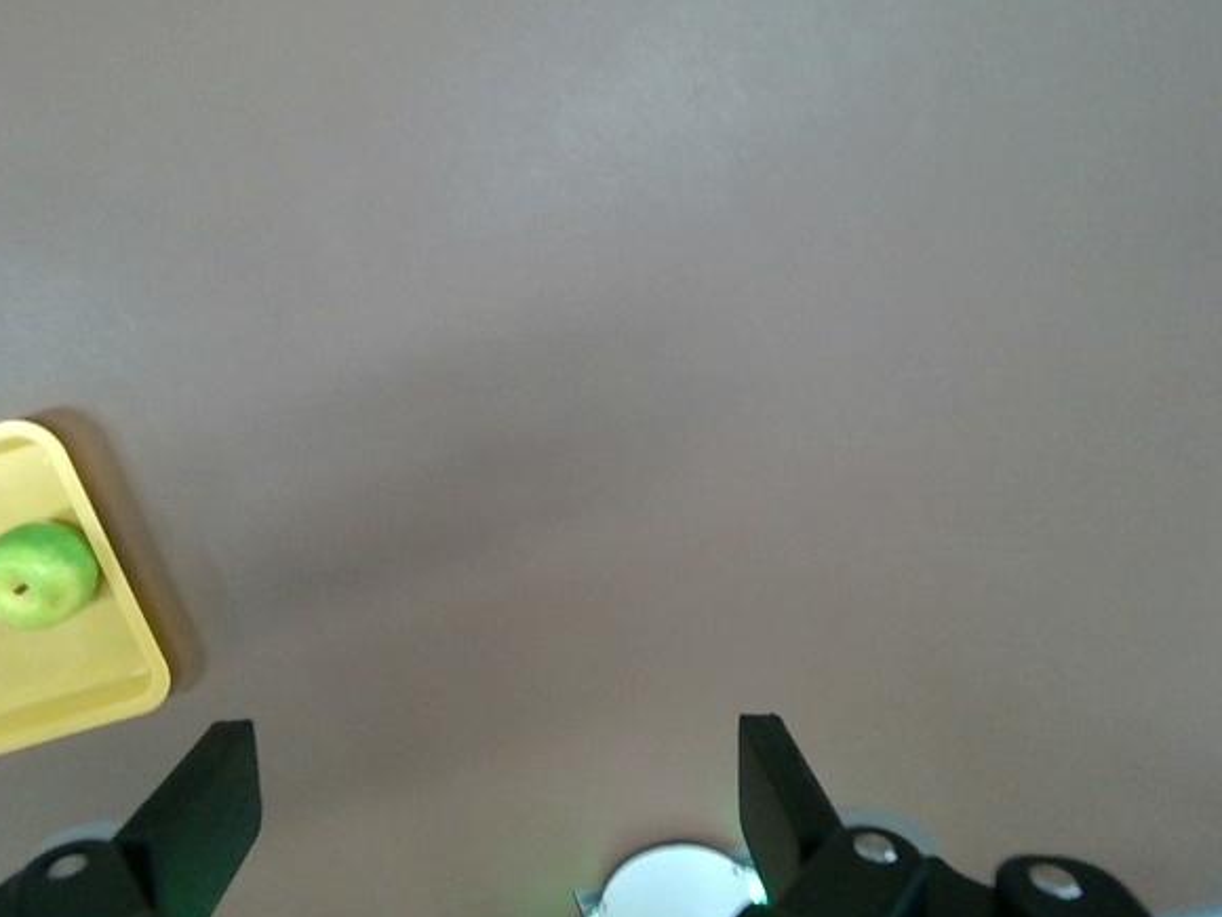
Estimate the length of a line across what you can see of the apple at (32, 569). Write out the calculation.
Real span: about 7.7 cm
Edges: (12, 529), (58, 620)
Span in pixels = sqrt((58 - 12)^2 + (620 - 529)^2) = 102 px
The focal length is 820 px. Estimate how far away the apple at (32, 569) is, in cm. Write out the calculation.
Distance = focal length * real span / span in pixels = 820 * 7.7 / 102 = 61.9 cm
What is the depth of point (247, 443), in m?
0.652
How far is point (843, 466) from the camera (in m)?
0.655
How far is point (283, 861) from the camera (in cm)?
76.1
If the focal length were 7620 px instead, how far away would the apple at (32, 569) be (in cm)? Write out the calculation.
Distance = focal length * real span / span in pixels = 7620 * 7.7 / 102 = 575.2 cm
